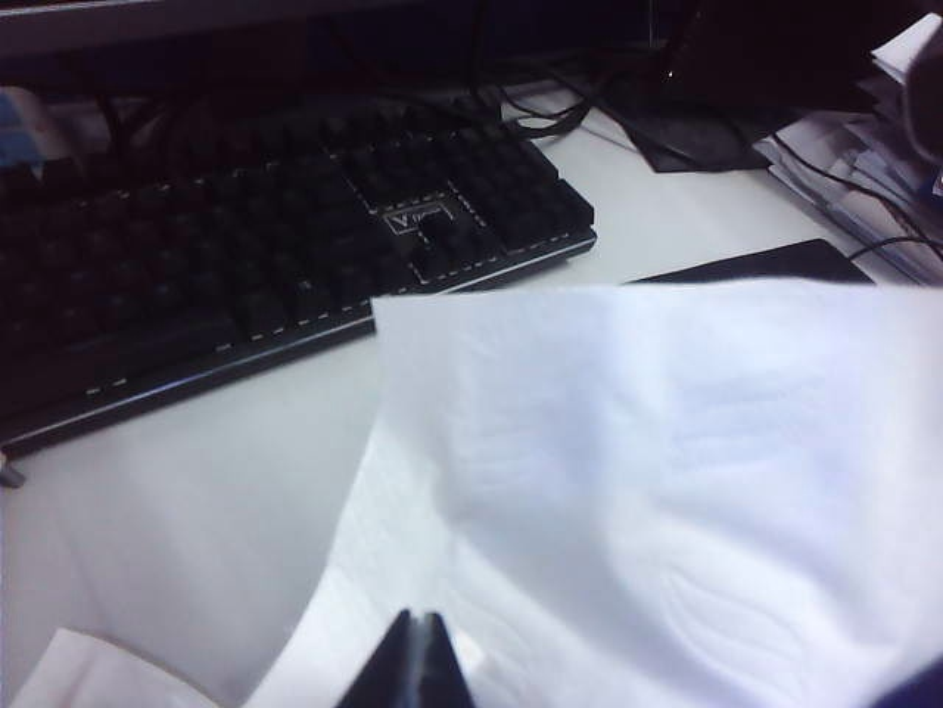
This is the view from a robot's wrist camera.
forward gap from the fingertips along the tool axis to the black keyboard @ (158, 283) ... 0.216 meters.
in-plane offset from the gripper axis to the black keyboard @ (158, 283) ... Left by 0.140 meters; down by 0.040 meters.
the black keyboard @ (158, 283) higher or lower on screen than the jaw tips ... Higher.
